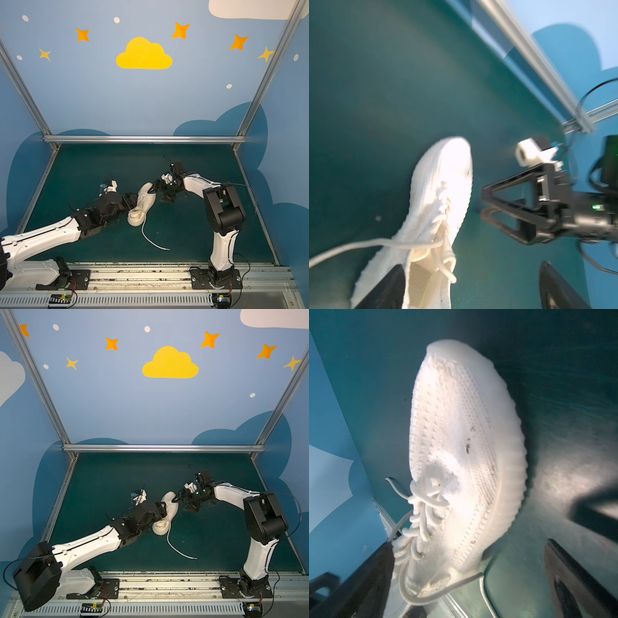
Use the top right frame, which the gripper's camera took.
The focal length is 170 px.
### Along the approach axis only, how far from the fingertips to the shoe at pixel (x=439, y=187) (inches)? Return JSON.
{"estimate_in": 5}

### Is the shoe at pixel (x=439, y=187) left or right of the robot hand? Return JSON.
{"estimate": "left"}

